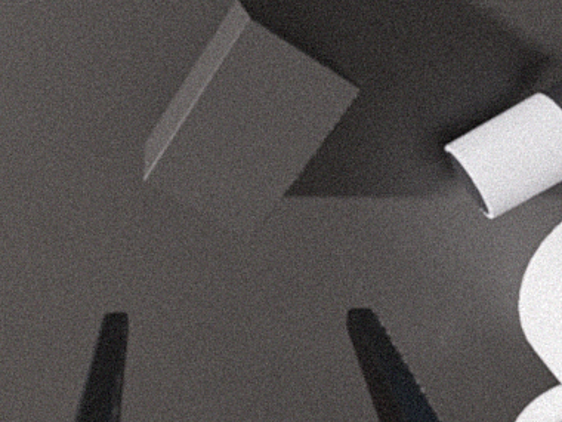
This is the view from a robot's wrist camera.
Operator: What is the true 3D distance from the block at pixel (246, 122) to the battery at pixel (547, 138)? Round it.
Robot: 9 cm.
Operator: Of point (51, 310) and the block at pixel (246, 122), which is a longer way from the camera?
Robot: Point (51, 310).
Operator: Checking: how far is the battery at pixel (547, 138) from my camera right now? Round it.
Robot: 22 cm.
